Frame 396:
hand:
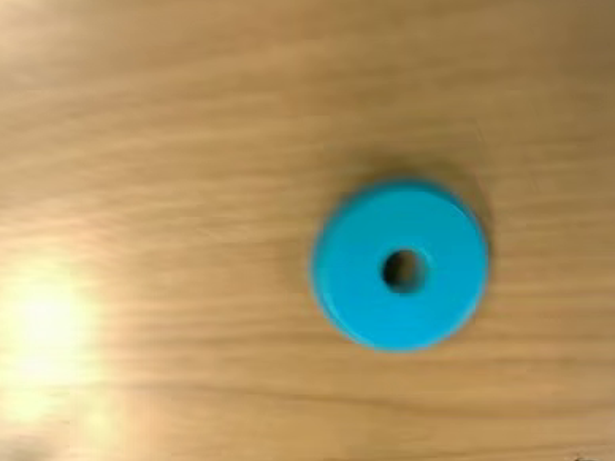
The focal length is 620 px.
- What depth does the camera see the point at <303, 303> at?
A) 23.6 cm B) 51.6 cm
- A
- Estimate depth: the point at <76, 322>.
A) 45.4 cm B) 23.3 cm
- B
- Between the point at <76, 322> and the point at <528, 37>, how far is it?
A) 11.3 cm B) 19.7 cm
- B
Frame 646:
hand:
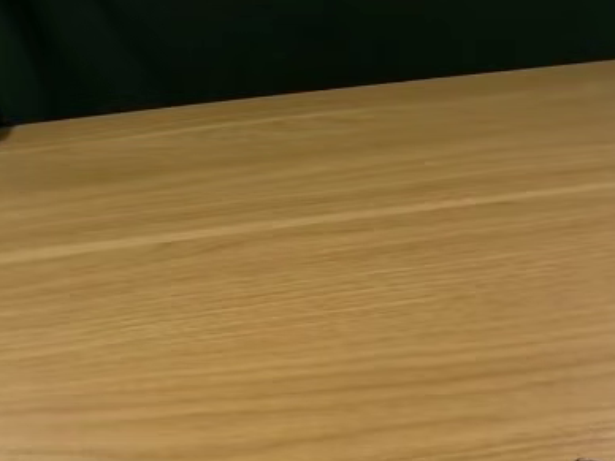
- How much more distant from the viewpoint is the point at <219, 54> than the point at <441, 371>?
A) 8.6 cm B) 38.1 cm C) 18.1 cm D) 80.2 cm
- B
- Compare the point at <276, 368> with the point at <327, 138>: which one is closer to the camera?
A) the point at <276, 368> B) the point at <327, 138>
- A
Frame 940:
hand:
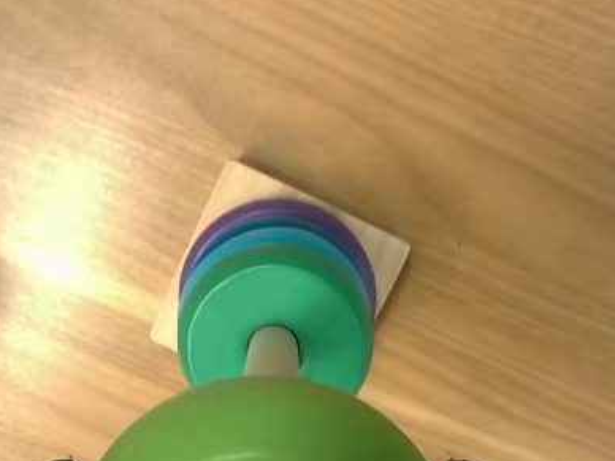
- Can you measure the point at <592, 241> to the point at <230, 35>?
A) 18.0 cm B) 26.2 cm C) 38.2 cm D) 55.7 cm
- A
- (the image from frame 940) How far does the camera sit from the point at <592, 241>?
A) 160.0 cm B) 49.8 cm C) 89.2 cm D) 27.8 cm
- D
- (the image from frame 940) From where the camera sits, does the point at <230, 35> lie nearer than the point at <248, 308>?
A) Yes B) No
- B
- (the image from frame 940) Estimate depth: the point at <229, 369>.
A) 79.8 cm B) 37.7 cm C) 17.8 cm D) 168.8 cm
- C
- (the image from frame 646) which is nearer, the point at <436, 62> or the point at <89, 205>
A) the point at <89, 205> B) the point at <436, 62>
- A
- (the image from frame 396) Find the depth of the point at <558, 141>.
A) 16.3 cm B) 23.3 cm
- B
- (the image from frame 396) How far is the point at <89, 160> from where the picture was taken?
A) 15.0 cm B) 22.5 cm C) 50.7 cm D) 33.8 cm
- B
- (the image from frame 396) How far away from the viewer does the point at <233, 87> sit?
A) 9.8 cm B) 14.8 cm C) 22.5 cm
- C
